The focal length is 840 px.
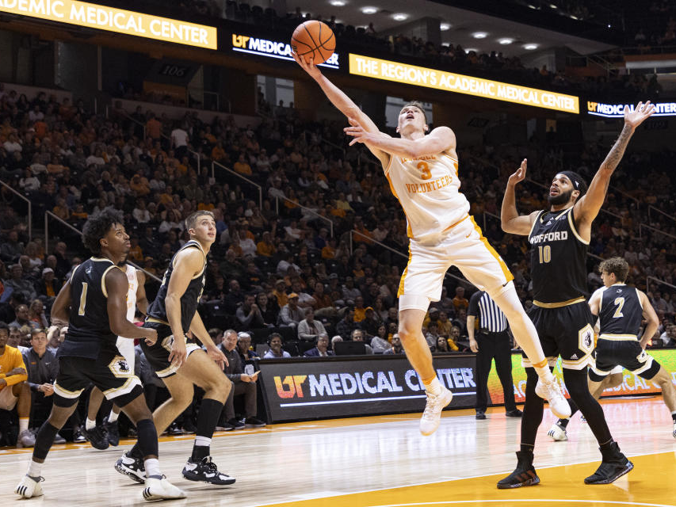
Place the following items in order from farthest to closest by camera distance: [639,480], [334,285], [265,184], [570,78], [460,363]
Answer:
[570,78]
[265,184]
[334,285]
[460,363]
[639,480]

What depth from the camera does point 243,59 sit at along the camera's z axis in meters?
19.9

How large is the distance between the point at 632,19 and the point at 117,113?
2213 cm

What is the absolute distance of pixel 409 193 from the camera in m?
5.72

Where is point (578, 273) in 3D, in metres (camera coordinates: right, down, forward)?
(1.64, 0.14, 5.69)

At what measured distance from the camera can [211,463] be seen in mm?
5903

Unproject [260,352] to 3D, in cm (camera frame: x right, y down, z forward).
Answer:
(-114, 146, 1231)

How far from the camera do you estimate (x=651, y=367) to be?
8465 mm

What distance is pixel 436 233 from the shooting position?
566 centimetres

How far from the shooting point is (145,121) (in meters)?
20.4

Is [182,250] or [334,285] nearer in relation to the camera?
[182,250]

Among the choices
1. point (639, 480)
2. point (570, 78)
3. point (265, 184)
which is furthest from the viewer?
point (570, 78)

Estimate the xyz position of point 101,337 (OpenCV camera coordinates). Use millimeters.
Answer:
(-1557, 555, 5541)

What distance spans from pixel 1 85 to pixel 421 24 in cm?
1395

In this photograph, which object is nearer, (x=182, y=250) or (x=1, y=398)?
(x=182, y=250)

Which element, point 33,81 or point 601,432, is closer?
point 601,432

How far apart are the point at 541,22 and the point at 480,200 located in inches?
323

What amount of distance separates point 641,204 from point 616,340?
20.9m

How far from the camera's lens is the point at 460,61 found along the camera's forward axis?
22504 mm

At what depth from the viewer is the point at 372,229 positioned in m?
20.0

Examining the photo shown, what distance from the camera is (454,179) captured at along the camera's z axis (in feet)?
18.9

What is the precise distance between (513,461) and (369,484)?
1610 mm

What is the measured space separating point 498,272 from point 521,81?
18730 mm
